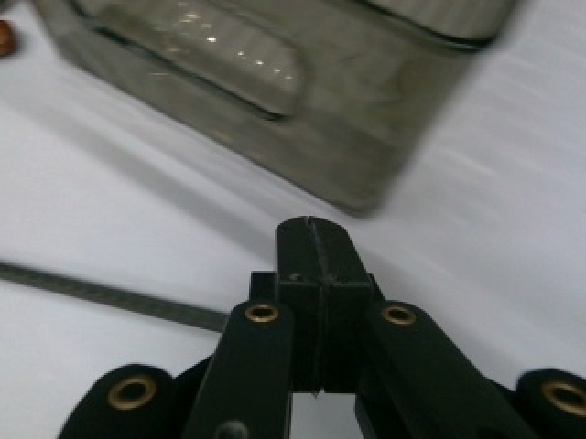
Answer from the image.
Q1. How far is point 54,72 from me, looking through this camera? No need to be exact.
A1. around 15 cm

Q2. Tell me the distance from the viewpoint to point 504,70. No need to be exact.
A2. around 18 cm

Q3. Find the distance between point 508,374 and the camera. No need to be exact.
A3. around 12 cm

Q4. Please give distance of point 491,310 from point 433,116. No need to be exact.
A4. around 7 cm

